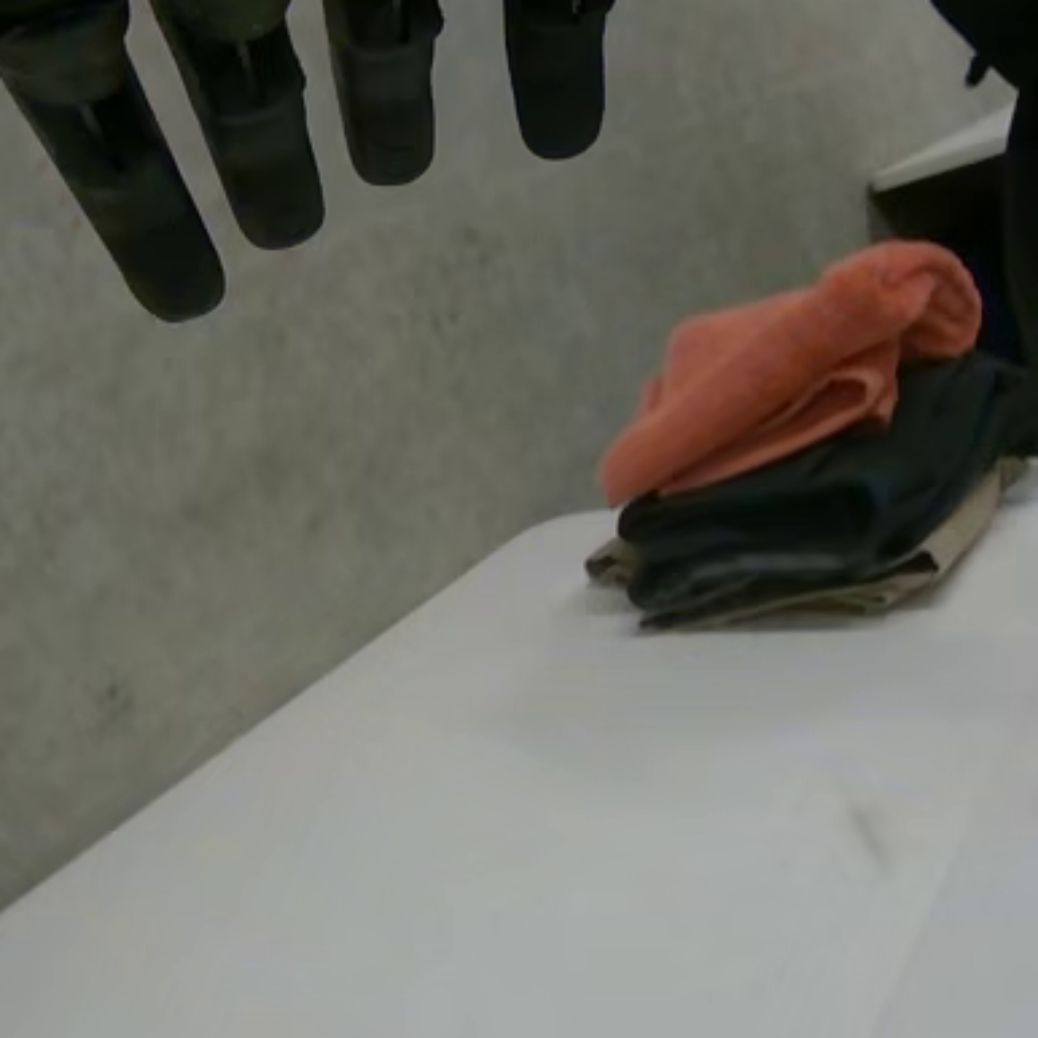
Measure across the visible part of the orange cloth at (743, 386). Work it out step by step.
True size ~ 22.2 cm
Opposite edges: (617, 438), (976, 293)
Size in pixels = sqrt((976 - 617)**2 + (438 - 293)**2) = 387 px
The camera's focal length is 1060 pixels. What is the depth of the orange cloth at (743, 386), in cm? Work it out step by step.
Distance from the camera = focal length * true size / size in pixels = 1060 * 22.2 / 387 = 60.8 cm
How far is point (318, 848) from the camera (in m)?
0.560
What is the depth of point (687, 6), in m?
1.299
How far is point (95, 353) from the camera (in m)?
0.707
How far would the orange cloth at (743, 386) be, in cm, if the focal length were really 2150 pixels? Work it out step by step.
Distance from the camera = focal length * true size / size in pixels = 2150 * 22.2 / 387 = 123.3 cm
